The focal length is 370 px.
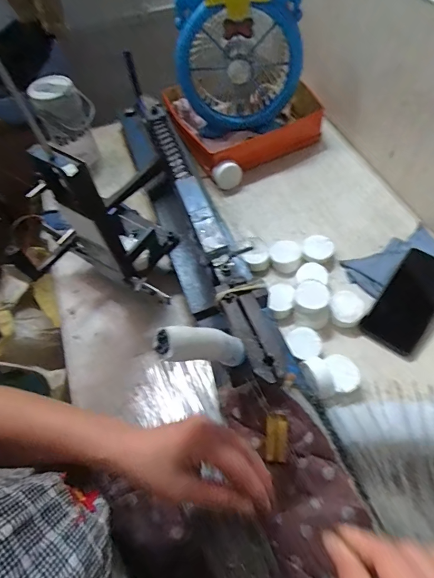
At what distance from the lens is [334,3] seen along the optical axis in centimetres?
69.5

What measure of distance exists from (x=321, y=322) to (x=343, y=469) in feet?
0.69

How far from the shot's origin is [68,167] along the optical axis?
351 mm

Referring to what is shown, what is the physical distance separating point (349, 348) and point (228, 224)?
0.28 metres

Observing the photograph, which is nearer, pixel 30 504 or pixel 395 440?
pixel 30 504

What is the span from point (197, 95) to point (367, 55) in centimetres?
31.6

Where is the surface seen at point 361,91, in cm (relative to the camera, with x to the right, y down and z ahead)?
(26.3, -35.9, 66.6)

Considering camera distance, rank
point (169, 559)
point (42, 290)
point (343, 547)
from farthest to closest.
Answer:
1. point (42, 290)
2. point (169, 559)
3. point (343, 547)

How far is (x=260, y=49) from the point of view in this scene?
67.3cm

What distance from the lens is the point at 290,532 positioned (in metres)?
0.36

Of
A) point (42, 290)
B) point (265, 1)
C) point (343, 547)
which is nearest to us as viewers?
point (343, 547)

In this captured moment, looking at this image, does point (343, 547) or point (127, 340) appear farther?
point (127, 340)

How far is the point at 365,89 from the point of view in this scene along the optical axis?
65.5cm

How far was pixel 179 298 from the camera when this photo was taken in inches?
22.95

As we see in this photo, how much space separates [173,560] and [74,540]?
0.623 feet

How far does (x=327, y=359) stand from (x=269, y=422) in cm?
12.9

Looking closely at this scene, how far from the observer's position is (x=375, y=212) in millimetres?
630

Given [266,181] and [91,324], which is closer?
[91,324]

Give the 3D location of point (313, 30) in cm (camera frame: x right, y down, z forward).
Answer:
(19.2, -51.7, 73.1)

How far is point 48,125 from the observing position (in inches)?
25.81

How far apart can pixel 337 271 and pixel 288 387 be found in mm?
235

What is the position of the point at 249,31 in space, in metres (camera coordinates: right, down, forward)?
(0.057, -0.452, 0.641)

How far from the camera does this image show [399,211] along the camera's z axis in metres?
0.64
